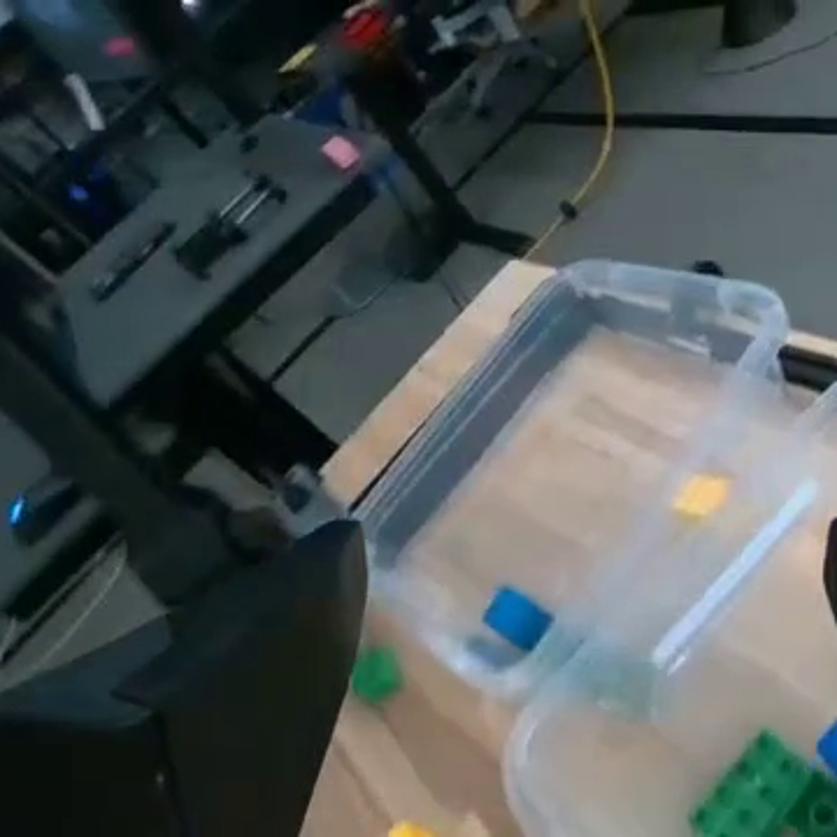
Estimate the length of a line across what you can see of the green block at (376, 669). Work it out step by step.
Physical size: about 4.2 cm
Endpoints: (376, 647), (376, 705)
Size in pixels = 705 - 647 = 58 px
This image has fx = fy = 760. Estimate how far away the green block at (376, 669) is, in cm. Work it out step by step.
Distance from the camera = focal length * physical size / size in pixels = 760 * 4.2 / 58 = 55.0 cm
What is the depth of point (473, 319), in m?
0.82
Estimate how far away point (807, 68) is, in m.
2.38
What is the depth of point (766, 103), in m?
2.37
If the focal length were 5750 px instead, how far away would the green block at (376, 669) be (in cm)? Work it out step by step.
Distance from the camera = focal length * physical size / size in pixels = 5750 * 4.2 / 58 = 416.4 cm
